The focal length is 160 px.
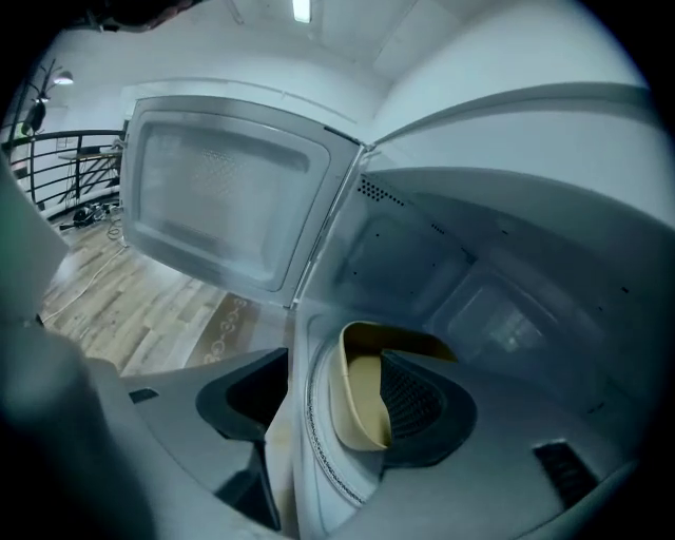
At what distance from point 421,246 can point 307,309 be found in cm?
19.3

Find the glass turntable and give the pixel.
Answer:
[320, 452]

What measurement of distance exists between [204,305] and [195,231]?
0.351 ft

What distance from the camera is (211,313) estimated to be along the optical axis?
7.47 inches

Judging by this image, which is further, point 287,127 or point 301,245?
point 301,245

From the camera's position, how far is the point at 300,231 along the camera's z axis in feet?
0.614

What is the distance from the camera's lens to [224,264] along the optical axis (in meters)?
0.202

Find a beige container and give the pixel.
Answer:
[365,405]

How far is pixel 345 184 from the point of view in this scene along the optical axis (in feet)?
0.520

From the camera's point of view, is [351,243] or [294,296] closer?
[351,243]

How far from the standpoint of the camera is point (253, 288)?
0.225 metres

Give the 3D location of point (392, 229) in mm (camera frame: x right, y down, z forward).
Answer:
(70, -53, 191)

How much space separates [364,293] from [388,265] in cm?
6.2

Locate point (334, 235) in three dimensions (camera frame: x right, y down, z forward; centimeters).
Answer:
(-0.3, -4.3, 18.9)

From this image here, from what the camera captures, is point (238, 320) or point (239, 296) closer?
point (238, 320)

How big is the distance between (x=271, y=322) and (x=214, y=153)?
0.236 m

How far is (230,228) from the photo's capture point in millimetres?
180

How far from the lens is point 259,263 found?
0.681 feet

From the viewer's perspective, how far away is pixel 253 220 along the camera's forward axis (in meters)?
0.178
